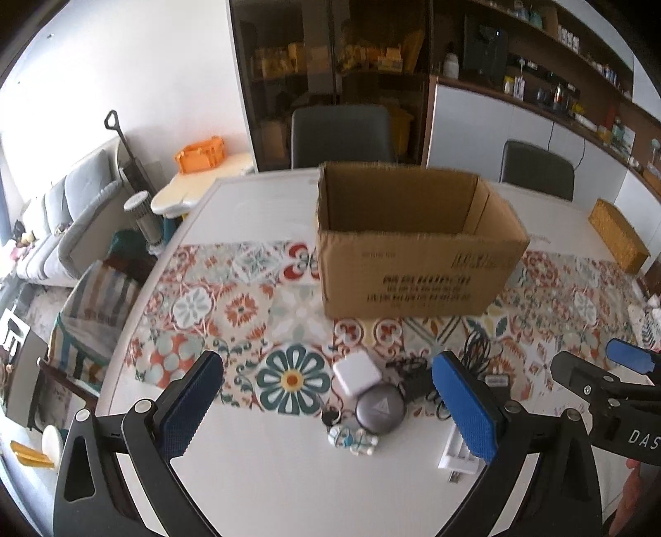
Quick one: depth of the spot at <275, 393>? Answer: 10.9 in
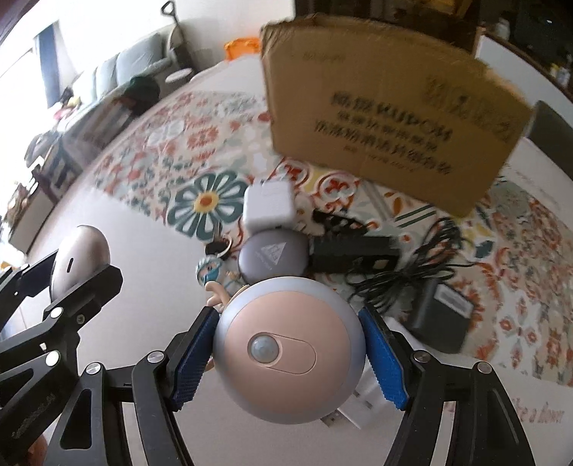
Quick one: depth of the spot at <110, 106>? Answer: 14.8 in
